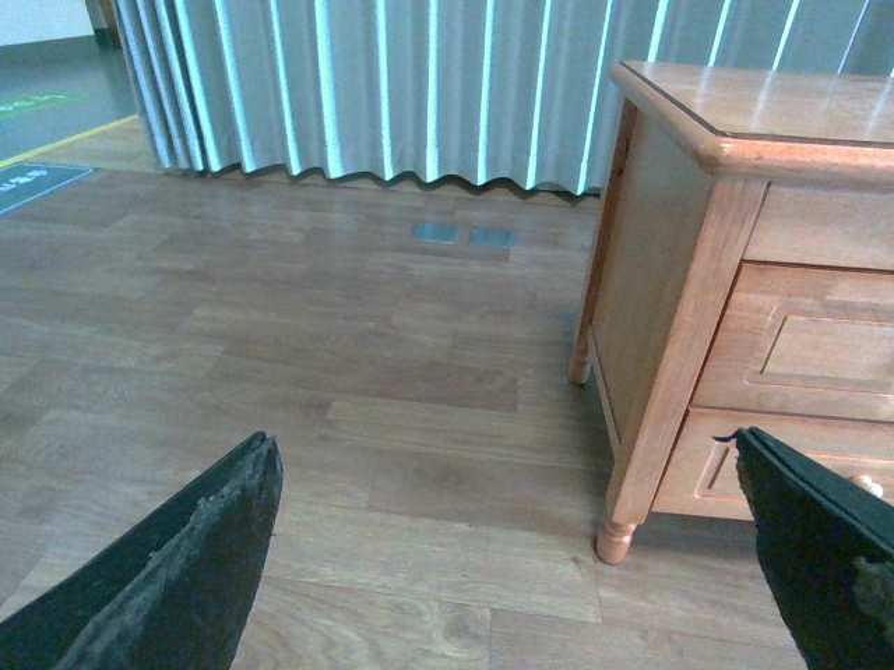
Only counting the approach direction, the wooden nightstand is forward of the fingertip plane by 0.33 metres.
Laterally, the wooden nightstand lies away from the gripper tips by 0.23 metres to the right.
